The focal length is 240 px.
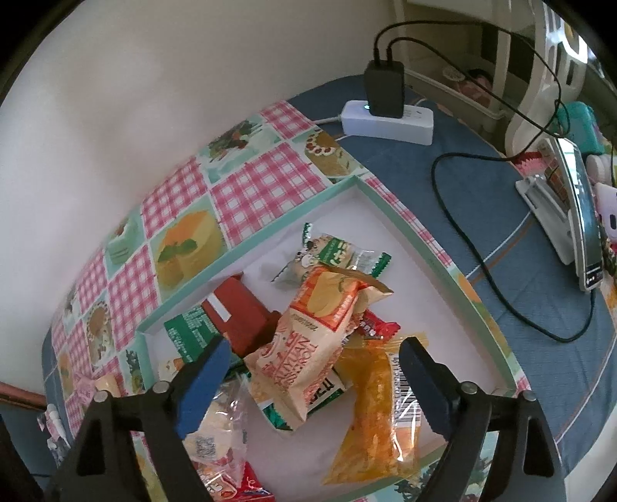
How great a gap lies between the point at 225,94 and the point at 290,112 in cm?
11.1

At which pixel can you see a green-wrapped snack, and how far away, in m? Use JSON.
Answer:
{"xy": [332, 251], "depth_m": 0.185}

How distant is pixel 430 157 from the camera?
222 millimetres

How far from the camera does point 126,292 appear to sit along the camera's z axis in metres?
0.266

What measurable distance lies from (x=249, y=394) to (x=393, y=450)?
0.110 meters

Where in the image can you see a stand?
[550,216]

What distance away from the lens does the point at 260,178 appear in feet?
0.868

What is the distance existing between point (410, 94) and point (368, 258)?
299 millimetres

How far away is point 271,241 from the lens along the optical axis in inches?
8.47

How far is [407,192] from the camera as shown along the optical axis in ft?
0.702

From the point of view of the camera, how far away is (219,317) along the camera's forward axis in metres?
0.185

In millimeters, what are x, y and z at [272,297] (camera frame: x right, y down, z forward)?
(-36, 22, 207)

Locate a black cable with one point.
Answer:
(471,246)

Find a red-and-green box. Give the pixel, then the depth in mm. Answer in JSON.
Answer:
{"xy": [231, 317], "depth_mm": 182}

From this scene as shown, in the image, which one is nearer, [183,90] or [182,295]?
[182,295]

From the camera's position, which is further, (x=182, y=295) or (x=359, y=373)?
(x=182, y=295)

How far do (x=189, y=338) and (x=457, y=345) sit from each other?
213 mm

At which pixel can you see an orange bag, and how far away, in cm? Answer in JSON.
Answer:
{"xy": [378, 417], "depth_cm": 10.9}

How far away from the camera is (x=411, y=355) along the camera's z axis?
3.48 inches

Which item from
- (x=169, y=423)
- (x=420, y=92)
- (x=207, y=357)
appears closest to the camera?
(x=169, y=423)

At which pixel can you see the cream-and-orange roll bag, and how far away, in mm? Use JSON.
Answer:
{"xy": [312, 340], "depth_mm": 122}

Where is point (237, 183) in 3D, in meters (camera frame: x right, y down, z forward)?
(-0.093, -0.110, 0.271)

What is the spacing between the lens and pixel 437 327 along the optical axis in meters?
0.163
